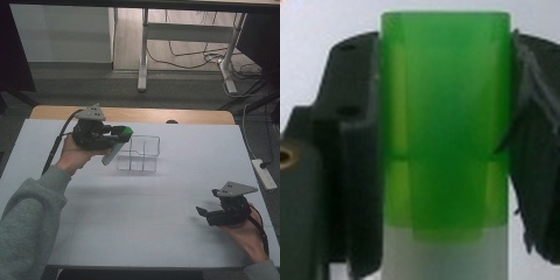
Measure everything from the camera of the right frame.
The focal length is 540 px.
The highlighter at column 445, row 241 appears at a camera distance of 0.104 metres.
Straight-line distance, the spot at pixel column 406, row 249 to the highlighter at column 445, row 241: 0.008 metres.
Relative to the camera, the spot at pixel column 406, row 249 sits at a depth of 0.105 metres.
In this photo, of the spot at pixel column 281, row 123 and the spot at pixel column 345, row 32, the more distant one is the spot at pixel column 345, row 32.
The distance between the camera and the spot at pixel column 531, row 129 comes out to 0.094 metres.
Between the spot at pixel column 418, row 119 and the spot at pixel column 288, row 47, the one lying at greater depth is the spot at pixel column 288, row 47.
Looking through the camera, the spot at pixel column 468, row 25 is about 0.099 metres away.
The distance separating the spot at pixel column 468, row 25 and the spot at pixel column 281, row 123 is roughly 0.278 metres.
